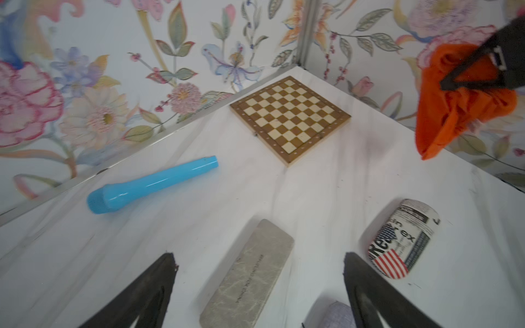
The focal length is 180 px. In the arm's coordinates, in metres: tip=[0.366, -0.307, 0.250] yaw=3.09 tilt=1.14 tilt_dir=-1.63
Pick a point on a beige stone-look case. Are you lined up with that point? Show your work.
Beige stone-look case: at (250, 278)
Going straight down, the gripper lands at: (256, 296)
Error right in the picture ≈ -0.010 m
Error up in the picture ≈ 0.020 m
Picture right, in the arm's axes = (cos(yaw), sin(yaw)) = (cos(3.09), sin(3.09)) = (-0.999, 0.052)
Picture up, in the arm's axes = (-sin(yaw), cos(yaw)) = (-0.052, -0.999)
Move = error right · picture right + error up · picture up = -0.010 · (-0.999, 0.052) + 0.020 · (-0.052, -0.999) = (0.009, -0.021) m
New position = tip + move = (0.366, -0.307) + (0.009, -0.021) = (0.375, -0.328) m
Length of the move = √(0.009² + (-0.021)²) = 0.023 m
Lined up (within 0.02 m)? 0.023 ≥ 0.02, so no
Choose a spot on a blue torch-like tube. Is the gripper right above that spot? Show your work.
Blue torch-like tube: at (150, 184)
Going straight down, the gripper lands at: (256, 296)
Error right in the picture ≈ -0.202 m
Error up in the picture ≈ 0.163 m
Picture right, in the arm's axes = (cos(yaw), sin(yaw)) = (cos(3.09), sin(3.09)) = (-0.999, 0.052)
Picture up, in the arm's axes = (-sin(yaw), cos(yaw)) = (-0.052, -0.999)
Move = error right · picture right + error up · picture up = -0.202 · (-0.999, 0.052) + 0.163 · (-0.052, -0.999) = (0.193, -0.173) m
New position = tip + move = (0.366, -0.307) + (0.193, -0.173) = (0.559, -0.480) m
Length of the move = √(0.193² + (-0.173)²) = 0.259 m
Lined up (within 0.02 m)? 0.259 ≥ 0.02, so no
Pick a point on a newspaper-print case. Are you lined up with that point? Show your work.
Newspaper-print case: at (403, 238)
Going straight down, the gripper lands at: (256, 296)
Error right in the picture ≈ 0.243 m
Error up in the picture ≈ 0.074 m
Picture right, in the arm's axes = (cos(yaw), sin(yaw)) = (cos(3.09), sin(3.09)) = (-0.999, 0.052)
Picture up, in the arm's axes = (-sin(yaw), cos(yaw)) = (-0.052, -0.999)
Move = error right · picture right + error up · picture up = 0.243 · (-0.999, 0.052) + 0.074 · (-0.052, -0.999) = (-0.247, -0.061) m
New position = tip + move = (0.366, -0.307) + (-0.247, -0.061) = (0.119, -0.368) m
Length of the move = √((-0.247)² + (-0.061)²) = 0.254 m
Lined up (within 0.02 m)? 0.254 ≥ 0.02, so no
